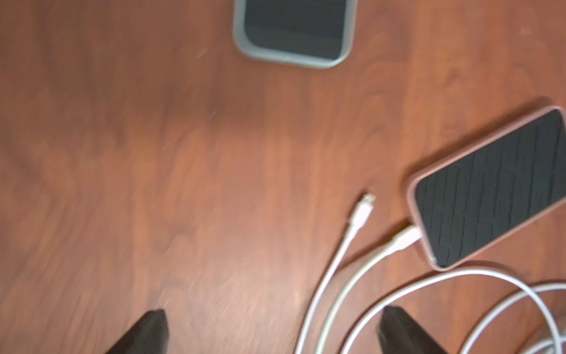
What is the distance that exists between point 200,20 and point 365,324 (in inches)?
9.42

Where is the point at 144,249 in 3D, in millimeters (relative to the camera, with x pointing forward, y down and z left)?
(184, 44, 90)

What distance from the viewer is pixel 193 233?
190 mm

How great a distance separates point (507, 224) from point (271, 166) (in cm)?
20.0

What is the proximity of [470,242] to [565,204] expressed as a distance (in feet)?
0.365

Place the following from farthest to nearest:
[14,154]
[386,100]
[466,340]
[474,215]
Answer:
[466,340], [474,215], [386,100], [14,154]

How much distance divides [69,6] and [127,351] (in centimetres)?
18.0

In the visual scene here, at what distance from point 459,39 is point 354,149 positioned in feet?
0.385

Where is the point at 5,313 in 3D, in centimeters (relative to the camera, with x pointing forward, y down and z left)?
(17.2, 7.7, 16.8)

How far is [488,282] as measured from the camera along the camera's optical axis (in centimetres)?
25.0

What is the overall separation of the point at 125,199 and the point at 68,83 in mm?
73

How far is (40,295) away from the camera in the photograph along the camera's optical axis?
0.573 feet

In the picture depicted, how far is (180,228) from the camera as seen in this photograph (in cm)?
18.7

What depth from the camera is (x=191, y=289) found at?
194 millimetres

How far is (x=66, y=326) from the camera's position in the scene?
0.592 feet

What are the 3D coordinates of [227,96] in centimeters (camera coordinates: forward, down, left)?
(18.2, -5.1, 3.7)

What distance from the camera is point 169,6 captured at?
0.167 m

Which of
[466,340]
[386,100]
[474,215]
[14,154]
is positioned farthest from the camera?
[466,340]

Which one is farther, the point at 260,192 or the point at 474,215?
the point at 474,215

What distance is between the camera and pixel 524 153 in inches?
9.08

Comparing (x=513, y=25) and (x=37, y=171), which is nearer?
(x=37, y=171)

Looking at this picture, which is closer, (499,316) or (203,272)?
(203,272)

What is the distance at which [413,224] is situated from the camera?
222 mm
